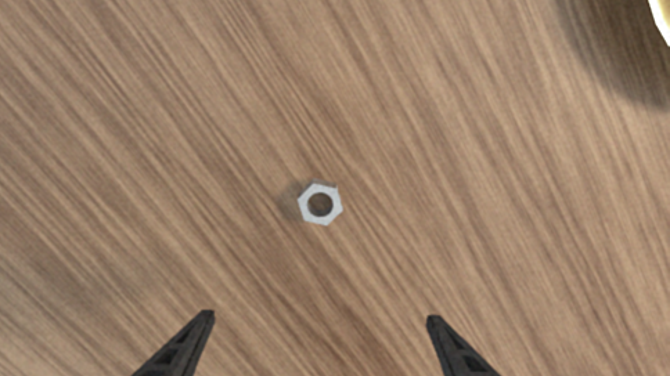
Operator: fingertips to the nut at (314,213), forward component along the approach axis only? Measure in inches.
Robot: Roughly 3.2 inches.
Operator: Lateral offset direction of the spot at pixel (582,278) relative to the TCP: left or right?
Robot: Pretty sure it's right.
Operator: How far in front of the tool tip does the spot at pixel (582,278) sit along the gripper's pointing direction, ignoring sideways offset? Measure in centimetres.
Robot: About 8.8 centimetres.
